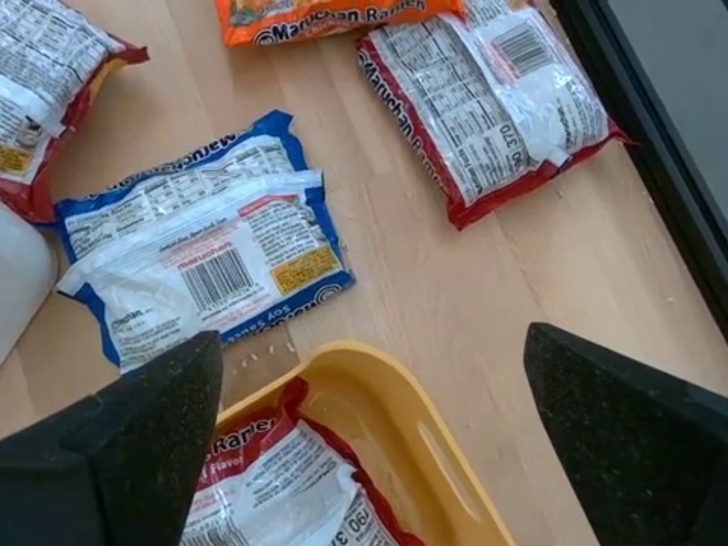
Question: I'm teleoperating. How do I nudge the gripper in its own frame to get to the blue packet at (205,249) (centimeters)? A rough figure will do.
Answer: Left by 7 centimeters; down by 2 centimeters; forward by 14 centimeters.

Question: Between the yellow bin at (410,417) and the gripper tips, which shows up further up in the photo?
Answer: The gripper tips.

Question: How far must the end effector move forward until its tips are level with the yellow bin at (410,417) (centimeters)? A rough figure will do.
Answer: About 9 centimeters.

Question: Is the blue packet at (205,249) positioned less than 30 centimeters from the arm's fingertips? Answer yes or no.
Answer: Yes.

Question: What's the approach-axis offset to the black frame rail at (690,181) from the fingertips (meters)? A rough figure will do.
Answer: About 0.20 meters.

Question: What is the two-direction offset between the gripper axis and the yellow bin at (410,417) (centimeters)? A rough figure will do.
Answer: Right by 3 centimeters; down by 8 centimeters.

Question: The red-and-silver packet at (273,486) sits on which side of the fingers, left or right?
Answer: Left.

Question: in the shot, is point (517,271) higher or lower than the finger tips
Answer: Higher.

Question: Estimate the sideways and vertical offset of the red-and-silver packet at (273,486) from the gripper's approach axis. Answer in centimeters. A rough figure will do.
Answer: Left by 3 centimeters; down by 11 centimeters.

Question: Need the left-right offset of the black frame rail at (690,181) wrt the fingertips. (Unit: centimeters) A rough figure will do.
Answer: Right by 21 centimeters.

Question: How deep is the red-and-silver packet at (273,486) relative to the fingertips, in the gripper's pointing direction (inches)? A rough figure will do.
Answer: About 3 inches.

